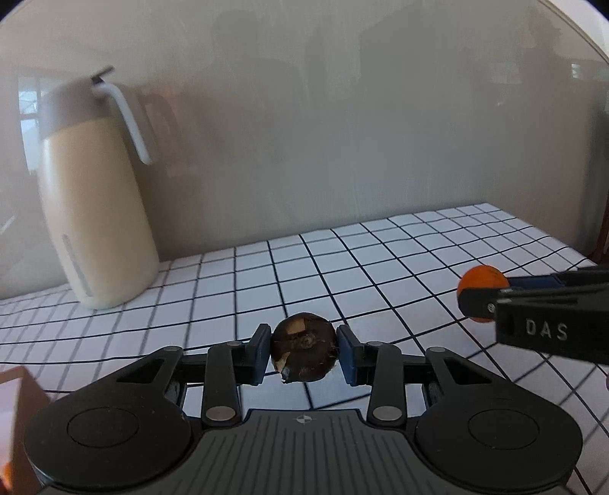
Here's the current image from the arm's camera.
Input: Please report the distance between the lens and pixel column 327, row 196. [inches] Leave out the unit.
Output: 16.1
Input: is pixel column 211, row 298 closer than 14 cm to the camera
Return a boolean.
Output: False
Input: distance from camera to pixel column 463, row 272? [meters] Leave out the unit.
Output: 0.282
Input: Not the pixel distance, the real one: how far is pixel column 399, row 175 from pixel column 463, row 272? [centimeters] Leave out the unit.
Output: 20.3
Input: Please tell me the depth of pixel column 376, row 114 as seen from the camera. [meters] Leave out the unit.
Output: 0.367
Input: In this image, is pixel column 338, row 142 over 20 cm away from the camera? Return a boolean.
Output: True
